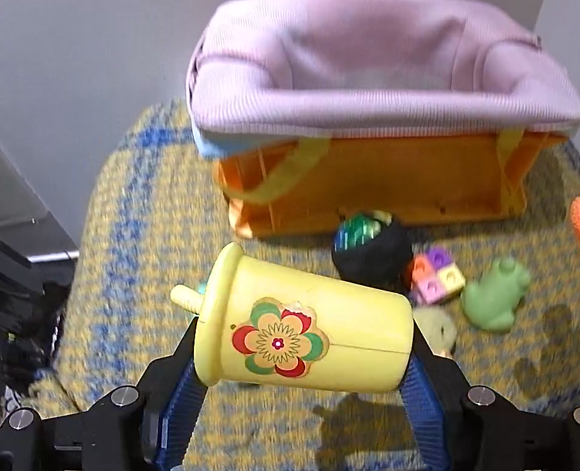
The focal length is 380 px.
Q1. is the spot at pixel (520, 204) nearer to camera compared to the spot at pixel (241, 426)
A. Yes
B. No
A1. B.

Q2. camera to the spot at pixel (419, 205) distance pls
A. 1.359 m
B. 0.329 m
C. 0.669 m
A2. B.

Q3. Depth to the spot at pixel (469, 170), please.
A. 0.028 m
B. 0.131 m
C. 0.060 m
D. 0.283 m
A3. D.

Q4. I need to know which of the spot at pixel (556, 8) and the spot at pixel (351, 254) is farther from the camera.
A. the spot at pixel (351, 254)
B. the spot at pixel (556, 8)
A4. B.

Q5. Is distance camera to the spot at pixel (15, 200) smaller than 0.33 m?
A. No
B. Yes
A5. A.

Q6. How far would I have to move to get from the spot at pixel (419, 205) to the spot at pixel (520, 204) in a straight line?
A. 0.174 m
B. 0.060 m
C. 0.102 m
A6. C.

